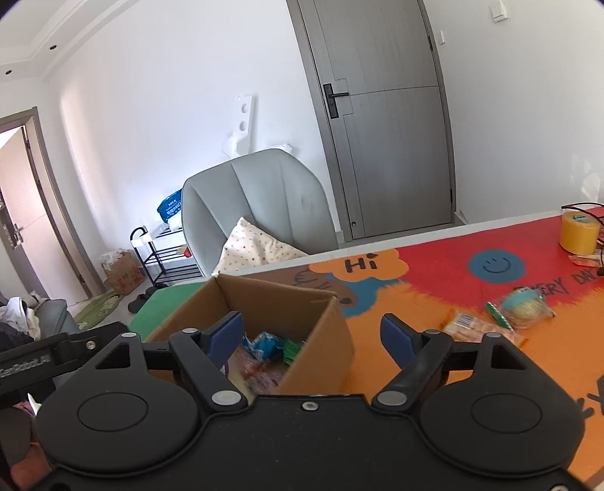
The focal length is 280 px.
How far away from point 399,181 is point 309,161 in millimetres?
629

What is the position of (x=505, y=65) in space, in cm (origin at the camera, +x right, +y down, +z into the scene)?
(81.0, -76.3, 76.7)

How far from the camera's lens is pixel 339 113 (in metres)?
1.64

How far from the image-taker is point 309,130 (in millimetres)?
1701

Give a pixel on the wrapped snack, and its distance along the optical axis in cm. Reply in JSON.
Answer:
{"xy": [525, 306], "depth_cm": 24.9}

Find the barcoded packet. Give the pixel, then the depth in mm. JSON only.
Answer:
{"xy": [476, 325], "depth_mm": 253}

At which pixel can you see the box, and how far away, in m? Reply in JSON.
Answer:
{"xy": [264, 351], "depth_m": 0.285}

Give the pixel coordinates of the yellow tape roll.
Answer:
(580, 232)

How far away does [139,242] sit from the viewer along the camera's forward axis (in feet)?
6.18

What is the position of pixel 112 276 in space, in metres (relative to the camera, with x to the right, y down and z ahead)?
(-1.743, 0.238, 2.030)

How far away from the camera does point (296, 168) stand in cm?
89.3

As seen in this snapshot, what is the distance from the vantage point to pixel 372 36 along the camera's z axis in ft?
4.49

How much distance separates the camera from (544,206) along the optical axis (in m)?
0.81

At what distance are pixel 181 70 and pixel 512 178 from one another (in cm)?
208.6

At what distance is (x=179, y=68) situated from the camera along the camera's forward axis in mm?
1498

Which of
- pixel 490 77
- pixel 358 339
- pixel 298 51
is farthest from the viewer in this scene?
pixel 298 51

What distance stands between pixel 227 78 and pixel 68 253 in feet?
7.34

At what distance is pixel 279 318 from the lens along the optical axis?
28.9cm

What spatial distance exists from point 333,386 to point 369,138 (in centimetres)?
173.9

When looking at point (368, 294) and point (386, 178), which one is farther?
point (386, 178)

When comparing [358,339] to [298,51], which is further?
[298,51]

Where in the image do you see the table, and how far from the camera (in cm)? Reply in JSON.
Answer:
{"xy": [434, 294], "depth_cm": 34.8}
